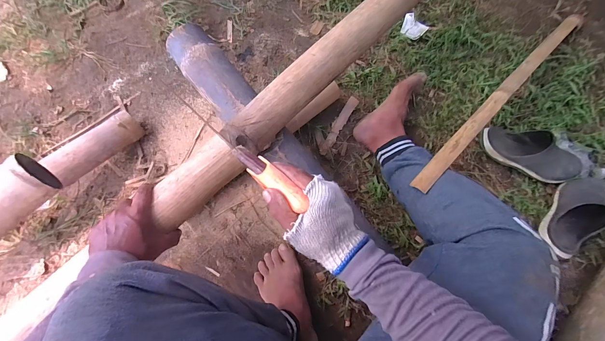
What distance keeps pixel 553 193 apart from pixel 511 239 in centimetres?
43.3

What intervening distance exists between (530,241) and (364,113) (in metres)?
0.452

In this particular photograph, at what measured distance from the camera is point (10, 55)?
0.835 m

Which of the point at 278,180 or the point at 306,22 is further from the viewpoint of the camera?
the point at 306,22

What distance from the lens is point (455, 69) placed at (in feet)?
2.693

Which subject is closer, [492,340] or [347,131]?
[492,340]

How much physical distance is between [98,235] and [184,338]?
0.256 metres

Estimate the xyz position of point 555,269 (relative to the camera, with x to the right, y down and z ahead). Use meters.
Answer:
(0.365, 0.143, 0.409)

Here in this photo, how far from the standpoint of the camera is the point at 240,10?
2.907ft

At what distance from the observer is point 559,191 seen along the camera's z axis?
714mm

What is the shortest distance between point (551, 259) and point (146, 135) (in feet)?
2.873

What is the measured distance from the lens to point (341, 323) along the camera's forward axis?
1.941 ft

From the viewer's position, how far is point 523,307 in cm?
38.8

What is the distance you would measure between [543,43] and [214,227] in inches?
40.22

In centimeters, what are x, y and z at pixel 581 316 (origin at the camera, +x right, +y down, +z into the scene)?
(58.1, 30.4, 58.8)

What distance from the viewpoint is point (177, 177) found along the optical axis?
1.568 feet

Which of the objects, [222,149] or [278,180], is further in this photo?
[222,149]

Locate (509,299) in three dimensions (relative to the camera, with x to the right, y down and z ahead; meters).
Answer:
(0.284, 0.177, 0.388)

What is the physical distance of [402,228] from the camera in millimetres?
645

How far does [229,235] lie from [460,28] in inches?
35.69

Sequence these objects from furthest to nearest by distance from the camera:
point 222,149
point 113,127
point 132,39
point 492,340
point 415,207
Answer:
point 132,39 → point 113,127 → point 415,207 → point 222,149 → point 492,340

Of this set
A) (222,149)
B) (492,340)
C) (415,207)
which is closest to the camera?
(492,340)

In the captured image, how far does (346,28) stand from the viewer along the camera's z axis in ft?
1.834
